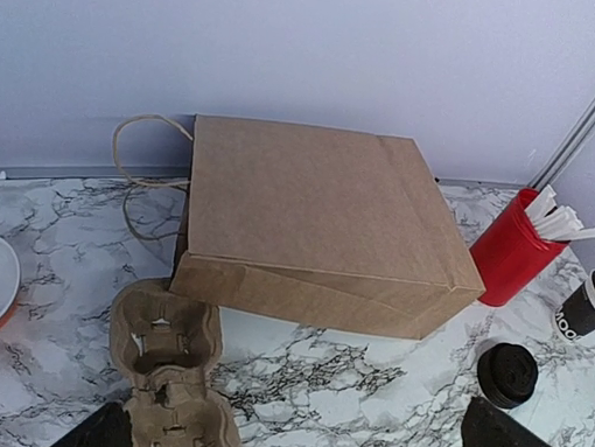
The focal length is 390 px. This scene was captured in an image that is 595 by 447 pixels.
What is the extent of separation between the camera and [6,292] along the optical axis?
320 mm

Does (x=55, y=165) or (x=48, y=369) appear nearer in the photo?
(x=48, y=369)

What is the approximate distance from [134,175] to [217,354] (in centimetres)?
29.8

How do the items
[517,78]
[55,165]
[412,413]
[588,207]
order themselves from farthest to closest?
1. [588,207]
2. [517,78]
3. [55,165]
4. [412,413]

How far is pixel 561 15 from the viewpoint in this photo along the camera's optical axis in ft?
1.626

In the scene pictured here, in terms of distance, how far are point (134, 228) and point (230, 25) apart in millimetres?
270

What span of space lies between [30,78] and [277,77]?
318 millimetres

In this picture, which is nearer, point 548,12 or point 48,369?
point 48,369

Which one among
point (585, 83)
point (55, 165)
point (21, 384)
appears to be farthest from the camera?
point (585, 83)

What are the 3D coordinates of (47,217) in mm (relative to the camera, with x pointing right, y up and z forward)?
(-313, 7, 425)

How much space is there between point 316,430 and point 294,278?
17.0 cm

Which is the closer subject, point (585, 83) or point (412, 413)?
point (412, 413)

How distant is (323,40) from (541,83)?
1.475 feet

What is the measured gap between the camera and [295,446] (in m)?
0.342

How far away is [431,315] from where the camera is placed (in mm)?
411

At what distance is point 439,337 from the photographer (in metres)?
0.476

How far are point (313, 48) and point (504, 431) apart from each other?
0.480 metres

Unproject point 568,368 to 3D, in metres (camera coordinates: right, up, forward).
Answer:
(0.435, -0.231, 0.500)

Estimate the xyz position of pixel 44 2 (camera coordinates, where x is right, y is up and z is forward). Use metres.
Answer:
(-0.277, 0.243, 0.325)

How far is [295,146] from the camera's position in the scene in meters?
0.443

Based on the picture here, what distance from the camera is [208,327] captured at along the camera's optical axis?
1.178 feet

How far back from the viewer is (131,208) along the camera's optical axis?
473 millimetres

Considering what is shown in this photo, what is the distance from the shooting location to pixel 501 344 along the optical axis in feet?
1.525
